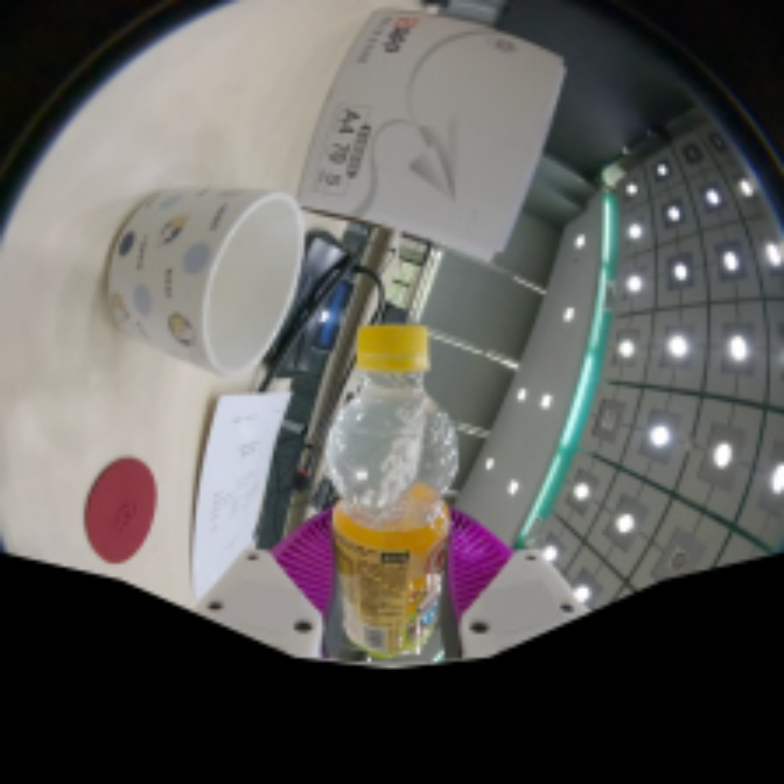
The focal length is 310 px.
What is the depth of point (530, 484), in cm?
341.2
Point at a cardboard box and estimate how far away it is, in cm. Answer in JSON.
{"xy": [421, 152], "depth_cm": 22.3}
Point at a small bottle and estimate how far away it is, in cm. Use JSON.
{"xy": [390, 453], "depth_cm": 9.9}
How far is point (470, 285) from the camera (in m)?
4.69
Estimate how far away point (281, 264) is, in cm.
16.4
